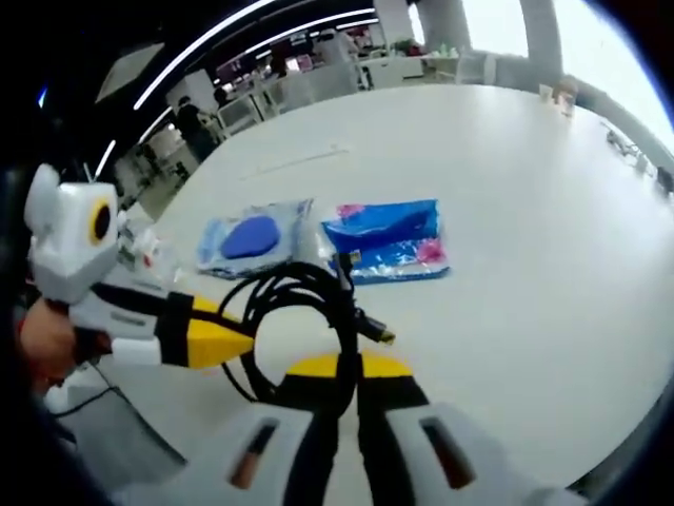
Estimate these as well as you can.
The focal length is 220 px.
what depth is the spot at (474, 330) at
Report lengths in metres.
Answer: 0.168
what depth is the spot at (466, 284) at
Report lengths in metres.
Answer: 0.197
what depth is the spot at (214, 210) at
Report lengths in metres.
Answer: 0.441
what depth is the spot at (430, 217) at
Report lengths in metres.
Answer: 0.217
